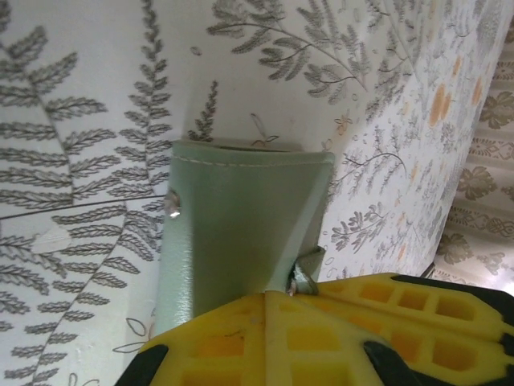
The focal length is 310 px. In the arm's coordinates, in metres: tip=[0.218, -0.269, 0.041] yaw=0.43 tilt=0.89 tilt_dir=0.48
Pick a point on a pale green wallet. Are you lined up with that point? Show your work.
Pale green wallet: at (246, 215)
Spot straight below the gripper: (244, 295)
Gap right in the picture ~ 0.004 m
Gap up in the picture ~ 0.027 m
Picture right, in the arm's axes = (cos(yaw), sin(yaw)) = (cos(0.43), sin(0.43)) = (0.909, 0.417)
Picture up, in the arm's axes = (-sin(yaw), cos(yaw)) = (-0.417, 0.909)
Move = gap right * picture right + gap up * picture up = 0.004 * (0.909, 0.417) + 0.027 * (-0.417, 0.909) = (-0.008, 0.026) m
Target = tip + move = (0.218, -0.269) + (-0.008, 0.026) = (0.210, -0.243) m
Length of the move = sqrt((-0.008)**2 + 0.026**2) = 0.027 m
Lined up (within 0.02 m)? 0.027 >= 0.02, so no
